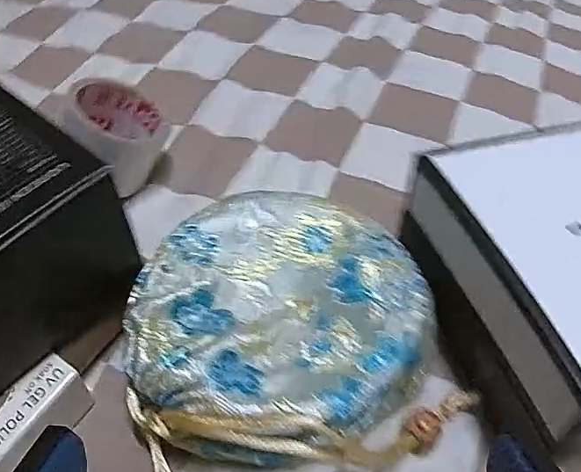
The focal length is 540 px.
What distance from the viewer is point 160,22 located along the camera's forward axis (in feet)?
0.975

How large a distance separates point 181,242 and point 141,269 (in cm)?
1.5

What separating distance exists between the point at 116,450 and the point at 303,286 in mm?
73

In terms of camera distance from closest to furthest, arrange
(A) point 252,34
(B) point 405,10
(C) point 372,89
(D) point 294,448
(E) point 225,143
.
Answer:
(D) point 294,448 → (E) point 225,143 → (C) point 372,89 → (A) point 252,34 → (B) point 405,10

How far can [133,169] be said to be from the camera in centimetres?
20.0

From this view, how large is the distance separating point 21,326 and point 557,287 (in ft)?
0.451

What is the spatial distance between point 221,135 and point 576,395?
175mm

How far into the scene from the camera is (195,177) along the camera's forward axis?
0.703ft

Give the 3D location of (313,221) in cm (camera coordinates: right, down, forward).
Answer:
(0.7, -0.5, 17.3)

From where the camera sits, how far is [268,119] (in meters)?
0.241

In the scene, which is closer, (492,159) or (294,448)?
(294,448)

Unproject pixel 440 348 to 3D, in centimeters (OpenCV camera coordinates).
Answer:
(4.8, 3.6, 16.8)

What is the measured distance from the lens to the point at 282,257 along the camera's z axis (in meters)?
0.163

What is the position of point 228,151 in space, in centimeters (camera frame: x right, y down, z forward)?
(-2.6, -3.5, 22.5)

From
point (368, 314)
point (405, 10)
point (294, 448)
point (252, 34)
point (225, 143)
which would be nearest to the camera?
point (294, 448)

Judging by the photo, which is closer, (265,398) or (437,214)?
(265,398)

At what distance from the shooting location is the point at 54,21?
29.4cm

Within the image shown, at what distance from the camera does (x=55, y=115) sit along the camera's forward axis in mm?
237

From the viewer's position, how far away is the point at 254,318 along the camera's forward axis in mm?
147

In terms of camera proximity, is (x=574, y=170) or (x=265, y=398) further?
(x=574, y=170)

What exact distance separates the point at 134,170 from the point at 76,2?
0.611 feet

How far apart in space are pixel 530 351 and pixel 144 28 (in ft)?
0.872

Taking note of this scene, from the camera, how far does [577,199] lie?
0.147m
